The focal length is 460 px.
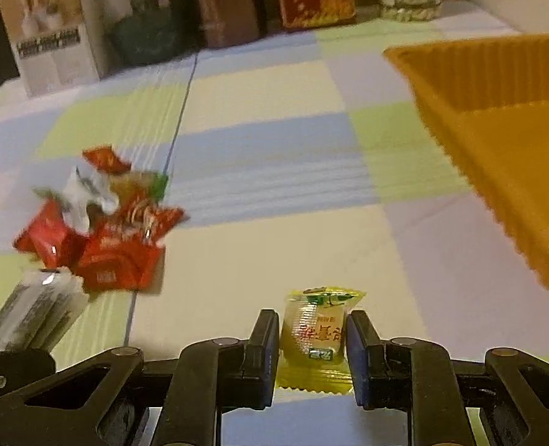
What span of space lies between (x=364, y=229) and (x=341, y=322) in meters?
0.177

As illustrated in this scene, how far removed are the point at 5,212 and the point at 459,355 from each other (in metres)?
0.410

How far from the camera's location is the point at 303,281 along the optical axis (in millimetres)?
280

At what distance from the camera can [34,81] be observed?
0.618m

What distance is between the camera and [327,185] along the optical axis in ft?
1.149

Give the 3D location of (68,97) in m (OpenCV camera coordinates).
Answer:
(-0.300, -0.177, 0.602)

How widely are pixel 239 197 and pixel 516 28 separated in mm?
506

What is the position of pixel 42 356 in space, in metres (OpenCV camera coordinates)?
(-0.095, 0.054, 0.165)

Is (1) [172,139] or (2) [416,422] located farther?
(1) [172,139]

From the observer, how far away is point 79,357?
0.855 ft

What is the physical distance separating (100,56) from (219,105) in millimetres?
261

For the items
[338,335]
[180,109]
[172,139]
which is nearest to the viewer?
[338,335]

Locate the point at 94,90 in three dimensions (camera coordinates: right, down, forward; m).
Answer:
(-0.256, -0.184, 0.600)

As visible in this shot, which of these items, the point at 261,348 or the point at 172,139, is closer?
the point at 261,348

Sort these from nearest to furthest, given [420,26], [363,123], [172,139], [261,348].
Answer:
[261,348] → [363,123] → [172,139] → [420,26]

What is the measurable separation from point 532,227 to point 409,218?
0.113 m

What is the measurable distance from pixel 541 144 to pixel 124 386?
1.261 ft

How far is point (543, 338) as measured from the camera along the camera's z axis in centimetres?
21.4

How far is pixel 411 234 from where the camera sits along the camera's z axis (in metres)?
0.294

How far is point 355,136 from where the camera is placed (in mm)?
400

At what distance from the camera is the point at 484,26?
0.583 m

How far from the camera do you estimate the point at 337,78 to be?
498 mm

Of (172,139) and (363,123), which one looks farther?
(172,139)
